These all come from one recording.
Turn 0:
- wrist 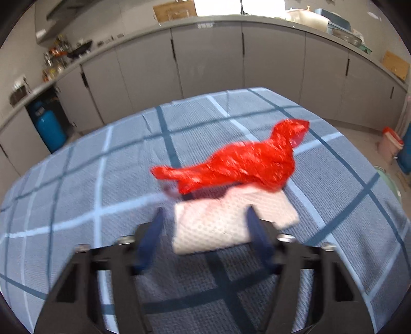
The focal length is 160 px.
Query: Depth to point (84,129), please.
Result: 127.4 centimetres
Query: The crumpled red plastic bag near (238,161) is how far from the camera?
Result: 12.1 centimetres
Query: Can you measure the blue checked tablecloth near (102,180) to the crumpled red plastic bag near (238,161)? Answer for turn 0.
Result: 16.7 centimetres
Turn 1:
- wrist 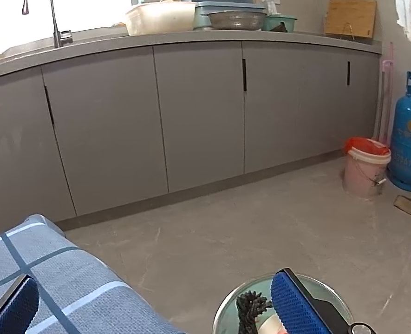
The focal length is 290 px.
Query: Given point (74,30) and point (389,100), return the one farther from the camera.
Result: point (389,100)
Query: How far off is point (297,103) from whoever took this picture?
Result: 144.0 centimetres
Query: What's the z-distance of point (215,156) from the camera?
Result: 133.4 centimetres
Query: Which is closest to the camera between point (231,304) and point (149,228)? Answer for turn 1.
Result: point (231,304)
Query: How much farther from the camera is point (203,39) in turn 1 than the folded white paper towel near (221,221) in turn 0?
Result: 97.5 centimetres
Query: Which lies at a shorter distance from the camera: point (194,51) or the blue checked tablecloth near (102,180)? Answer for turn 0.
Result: the blue checked tablecloth near (102,180)
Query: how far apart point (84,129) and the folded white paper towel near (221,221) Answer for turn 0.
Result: 177.1 centimetres
